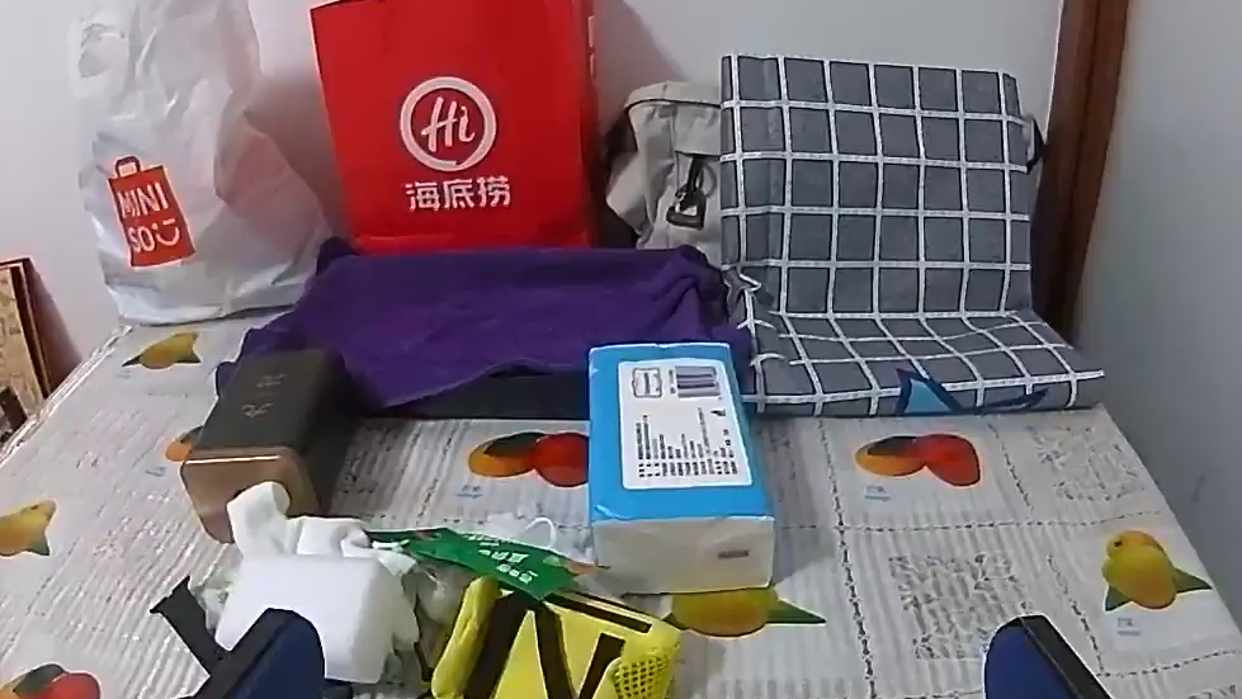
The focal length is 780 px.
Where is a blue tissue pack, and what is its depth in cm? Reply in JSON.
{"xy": [678, 495], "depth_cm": 37.7}
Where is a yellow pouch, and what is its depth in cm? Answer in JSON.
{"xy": [572, 672], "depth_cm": 33.0}
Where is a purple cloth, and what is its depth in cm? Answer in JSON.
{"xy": [418, 324], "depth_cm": 63.5}
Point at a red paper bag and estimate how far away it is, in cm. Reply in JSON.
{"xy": [459, 94], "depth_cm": 61.0}
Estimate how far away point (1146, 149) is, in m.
0.61
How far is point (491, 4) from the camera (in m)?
0.57
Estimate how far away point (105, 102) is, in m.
0.52
